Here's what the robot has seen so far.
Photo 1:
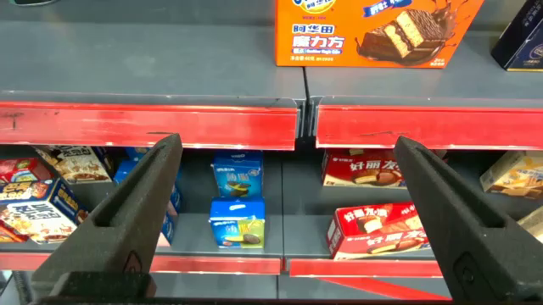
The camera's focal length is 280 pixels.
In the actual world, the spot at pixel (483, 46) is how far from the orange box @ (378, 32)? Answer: 15.3 cm
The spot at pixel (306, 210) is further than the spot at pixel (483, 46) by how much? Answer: 32.0 cm
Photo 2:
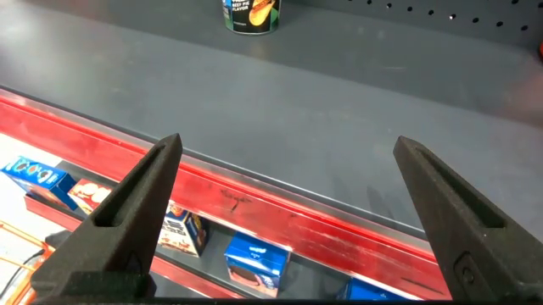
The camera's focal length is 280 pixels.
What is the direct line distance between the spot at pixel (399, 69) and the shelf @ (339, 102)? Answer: 8.5 cm
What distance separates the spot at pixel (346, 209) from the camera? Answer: 17.5 cm
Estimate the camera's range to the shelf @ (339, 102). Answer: 23.9 cm
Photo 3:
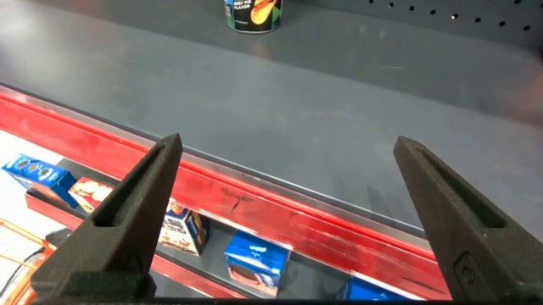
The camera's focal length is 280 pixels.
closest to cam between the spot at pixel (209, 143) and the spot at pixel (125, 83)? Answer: the spot at pixel (209, 143)
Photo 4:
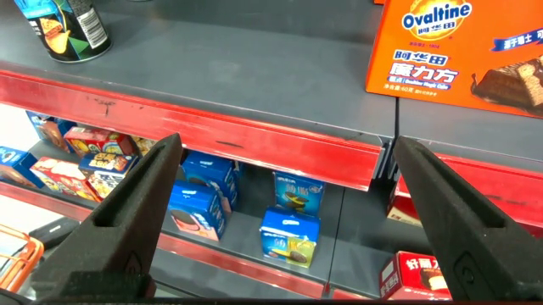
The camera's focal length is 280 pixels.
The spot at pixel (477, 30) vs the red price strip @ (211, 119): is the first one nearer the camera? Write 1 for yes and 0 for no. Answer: 1
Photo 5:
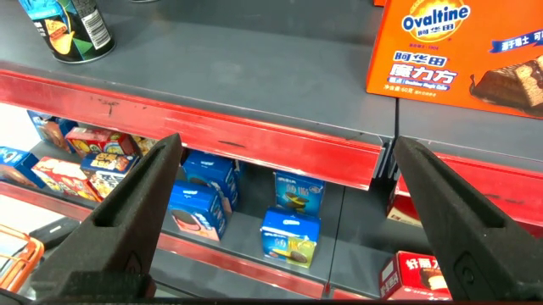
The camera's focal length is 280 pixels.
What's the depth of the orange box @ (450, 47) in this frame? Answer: 20.5 cm
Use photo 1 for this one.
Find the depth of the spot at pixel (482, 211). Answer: 8.3 cm
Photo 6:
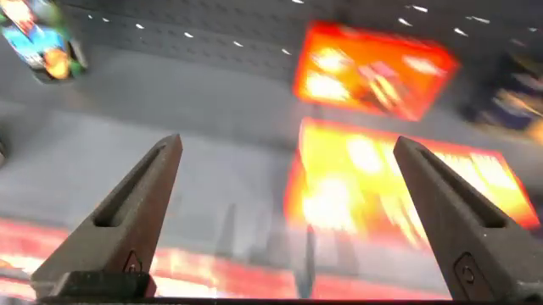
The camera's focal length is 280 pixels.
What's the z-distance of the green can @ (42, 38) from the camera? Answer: 34.4 cm
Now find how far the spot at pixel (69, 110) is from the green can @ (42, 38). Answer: 8.9 cm
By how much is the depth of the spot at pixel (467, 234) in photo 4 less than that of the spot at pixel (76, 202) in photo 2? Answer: 45.5 cm
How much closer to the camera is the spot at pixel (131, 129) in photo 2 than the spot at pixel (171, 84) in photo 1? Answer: 5.5 cm
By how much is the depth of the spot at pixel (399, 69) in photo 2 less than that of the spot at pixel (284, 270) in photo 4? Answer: 27.6 cm
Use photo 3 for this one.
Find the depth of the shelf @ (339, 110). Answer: 23.1 cm
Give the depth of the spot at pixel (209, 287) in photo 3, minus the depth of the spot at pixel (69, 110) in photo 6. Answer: 17.5 cm
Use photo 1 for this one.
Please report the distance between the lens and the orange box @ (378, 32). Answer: 25.6 cm
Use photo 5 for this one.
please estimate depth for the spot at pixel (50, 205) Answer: 67.8 cm
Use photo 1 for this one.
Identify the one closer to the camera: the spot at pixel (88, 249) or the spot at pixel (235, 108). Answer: the spot at pixel (88, 249)
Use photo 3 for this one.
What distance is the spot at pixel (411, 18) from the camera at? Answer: 36.3 cm
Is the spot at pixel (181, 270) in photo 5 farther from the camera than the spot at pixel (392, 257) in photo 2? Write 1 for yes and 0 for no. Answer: 1
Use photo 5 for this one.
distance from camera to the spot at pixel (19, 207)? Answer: 102.9 cm
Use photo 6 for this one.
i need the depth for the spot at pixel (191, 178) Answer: 31.5 cm
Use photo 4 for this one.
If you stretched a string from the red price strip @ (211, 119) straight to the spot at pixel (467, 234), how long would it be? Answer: 20.5 cm
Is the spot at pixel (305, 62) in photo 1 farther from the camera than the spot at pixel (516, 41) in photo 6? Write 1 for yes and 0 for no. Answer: 0
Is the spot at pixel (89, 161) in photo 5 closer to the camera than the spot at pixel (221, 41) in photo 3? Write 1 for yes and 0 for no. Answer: 0
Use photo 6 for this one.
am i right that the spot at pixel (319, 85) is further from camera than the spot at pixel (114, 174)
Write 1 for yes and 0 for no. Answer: 1
